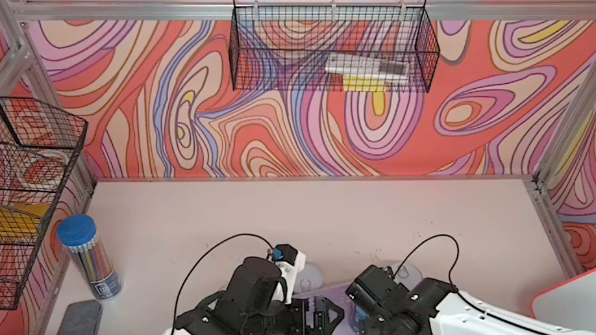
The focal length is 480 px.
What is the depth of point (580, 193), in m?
1.12
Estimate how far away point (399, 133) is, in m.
1.17
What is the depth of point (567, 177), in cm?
117.3
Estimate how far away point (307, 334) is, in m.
0.71
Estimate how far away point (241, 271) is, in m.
0.63
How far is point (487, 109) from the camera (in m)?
1.11
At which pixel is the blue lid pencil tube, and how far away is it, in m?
(107, 283), 0.971 m
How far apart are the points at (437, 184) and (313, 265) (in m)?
0.45
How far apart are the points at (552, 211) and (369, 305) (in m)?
0.78
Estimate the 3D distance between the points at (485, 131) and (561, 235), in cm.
32.2
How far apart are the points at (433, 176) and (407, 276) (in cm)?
39.6
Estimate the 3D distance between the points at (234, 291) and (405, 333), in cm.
23.3
